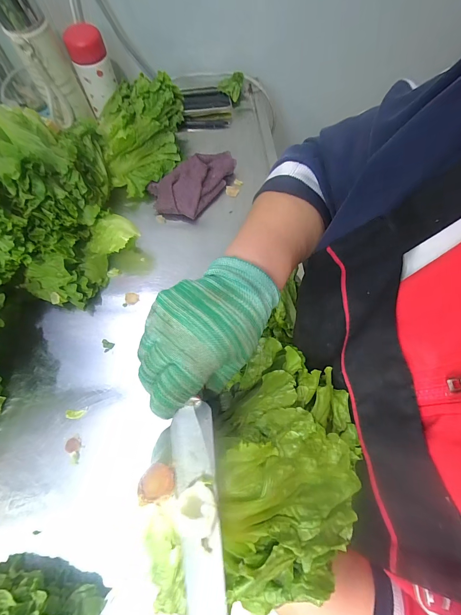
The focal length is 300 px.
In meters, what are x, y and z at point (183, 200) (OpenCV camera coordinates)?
(-0.086, -0.198, 0.549)

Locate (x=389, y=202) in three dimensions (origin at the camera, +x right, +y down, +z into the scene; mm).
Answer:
(112, -74, 210)

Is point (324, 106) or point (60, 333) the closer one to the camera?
point (60, 333)

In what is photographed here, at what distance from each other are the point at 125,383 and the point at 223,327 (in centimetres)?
32.8

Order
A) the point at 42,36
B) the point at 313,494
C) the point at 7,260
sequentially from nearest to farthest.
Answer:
the point at 313,494 < the point at 7,260 < the point at 42,36

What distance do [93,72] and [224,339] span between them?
2.064ft

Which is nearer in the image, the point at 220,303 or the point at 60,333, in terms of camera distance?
the point at 220,303

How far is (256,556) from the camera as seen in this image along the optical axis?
177 mm

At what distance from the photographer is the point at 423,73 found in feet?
1.942

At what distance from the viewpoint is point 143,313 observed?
1.621ft

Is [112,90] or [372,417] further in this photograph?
[112,90]

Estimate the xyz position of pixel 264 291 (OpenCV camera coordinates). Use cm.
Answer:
(2.6, -1.2, 22.7)

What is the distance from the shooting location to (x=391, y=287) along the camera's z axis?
0.718 feet

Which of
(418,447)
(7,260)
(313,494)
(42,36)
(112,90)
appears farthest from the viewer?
(112,90)

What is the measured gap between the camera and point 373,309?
229 millimetres

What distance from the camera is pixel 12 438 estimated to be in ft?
1.420

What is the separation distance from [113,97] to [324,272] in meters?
0.593

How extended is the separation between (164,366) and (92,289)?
0.361m

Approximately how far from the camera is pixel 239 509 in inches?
6.63

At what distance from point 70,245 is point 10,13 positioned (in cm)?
35.4

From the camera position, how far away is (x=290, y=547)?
0.595 ft

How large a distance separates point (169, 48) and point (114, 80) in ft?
0.615

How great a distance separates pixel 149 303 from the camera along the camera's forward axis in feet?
1.636
